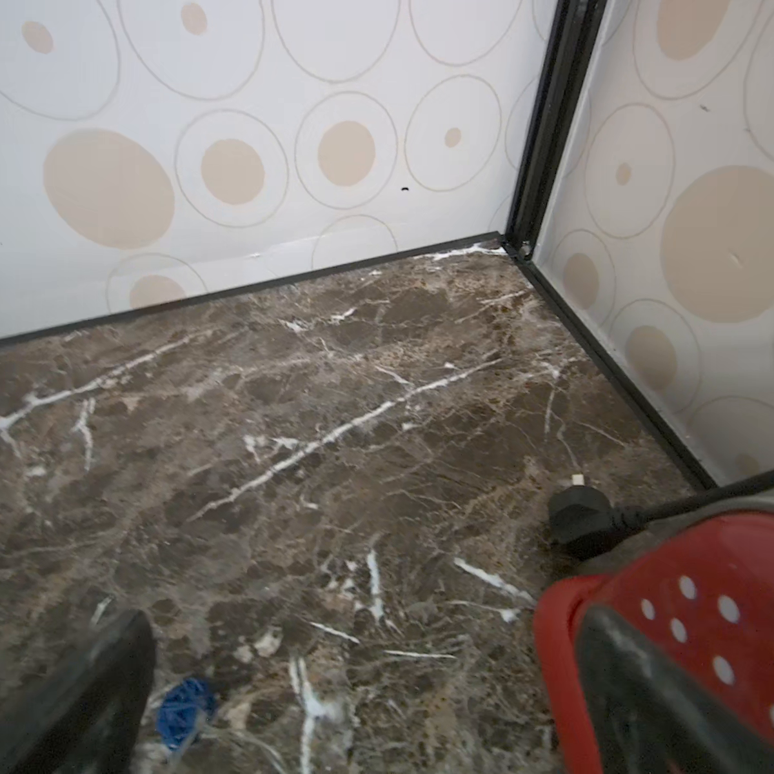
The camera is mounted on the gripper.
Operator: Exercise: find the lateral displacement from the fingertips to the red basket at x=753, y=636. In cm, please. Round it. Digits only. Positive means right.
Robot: 10
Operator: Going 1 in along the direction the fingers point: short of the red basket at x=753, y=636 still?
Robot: No.
